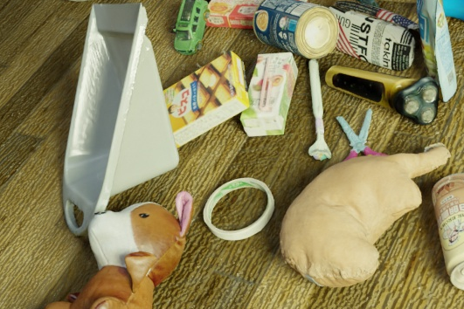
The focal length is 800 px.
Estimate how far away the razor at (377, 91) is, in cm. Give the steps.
Edges: (326, 83), (441, 96)
Real size across the view ≈ 14.9 cm
Size in pixels = sqrt((441 - 326)^2 + (96 - 83)^2) = 116 px
Distance from the camera = focal length * real size / size in pixels = 800 * 14.9 / 116 = 102.8 cm
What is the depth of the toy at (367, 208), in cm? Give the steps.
Edges: (434, 144), (336, 287)
Real size across the view ≈ 19.2 cm
Size in pixels = sqrt((434 - 336)^2 + (287 - 144)^2) = 173 px
Distance from the camera = focal length * real size / size in pixels = 800 * 19.2 / 173 = 88.8 cm
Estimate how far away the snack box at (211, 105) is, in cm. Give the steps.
Edges: (169, 117), (244, 74)
Real size across the view ≈ 11.7 cm
Size in pixels = sqrt((244 - 169)^2 + (117 - 74)^2) = 86 px
Distance from the camera = focal length * real size / size in pixels = 800 * 11.7 / 86 = 108.8 cm
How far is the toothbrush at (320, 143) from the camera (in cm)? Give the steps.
Edges: (317, 60), (317, 160)
Real size across the view ≈ 13.2 cm
Size in pixels = 160 - 60 = 100 px
Distance from the camera = focal length * real size / size in pixels = 800 * 13.2 / 100 = 105.6 cm
